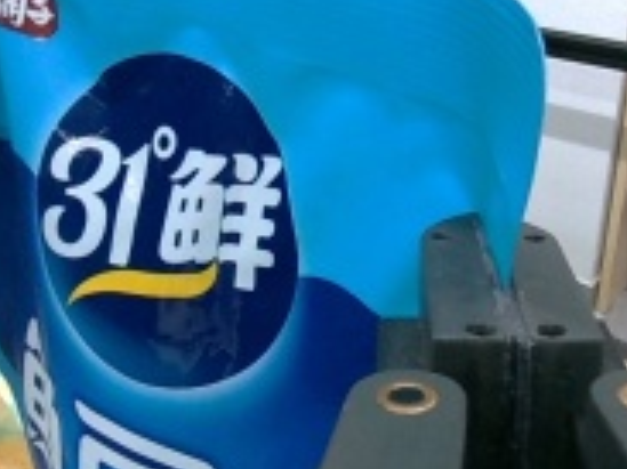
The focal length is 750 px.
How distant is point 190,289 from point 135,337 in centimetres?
2.1

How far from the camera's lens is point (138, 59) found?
16.3cm

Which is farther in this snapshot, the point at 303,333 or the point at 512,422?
the point at 303,333

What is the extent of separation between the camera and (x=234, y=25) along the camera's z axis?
0.485 ft

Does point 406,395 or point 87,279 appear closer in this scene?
point 406,395

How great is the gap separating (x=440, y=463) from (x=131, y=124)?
0.125 metres

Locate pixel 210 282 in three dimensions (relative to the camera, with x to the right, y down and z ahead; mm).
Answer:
(-22, 10, 168)

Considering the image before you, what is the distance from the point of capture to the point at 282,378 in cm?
16.6

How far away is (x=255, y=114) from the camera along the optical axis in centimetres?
15.2

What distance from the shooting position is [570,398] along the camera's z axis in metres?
0.076

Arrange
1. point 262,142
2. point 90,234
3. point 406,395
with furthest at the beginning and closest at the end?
1. point 90,234
2. point 262,142
3. point 406,395

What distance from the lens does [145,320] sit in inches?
7.05

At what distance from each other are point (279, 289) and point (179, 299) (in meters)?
0.027

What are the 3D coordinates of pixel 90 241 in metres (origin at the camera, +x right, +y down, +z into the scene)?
(-0.050, 0.001, 0.180)

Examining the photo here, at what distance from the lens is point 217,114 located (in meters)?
0.157

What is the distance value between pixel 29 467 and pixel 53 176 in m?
0.351

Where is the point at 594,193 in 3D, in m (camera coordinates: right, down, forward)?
(0.617, -0.091, 1.567)

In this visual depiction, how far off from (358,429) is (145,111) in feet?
0.376

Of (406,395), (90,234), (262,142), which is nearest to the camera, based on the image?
(406,395)

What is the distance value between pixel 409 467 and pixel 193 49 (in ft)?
0.375

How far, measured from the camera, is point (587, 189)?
1.577m

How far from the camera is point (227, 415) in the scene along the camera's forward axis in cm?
17.5
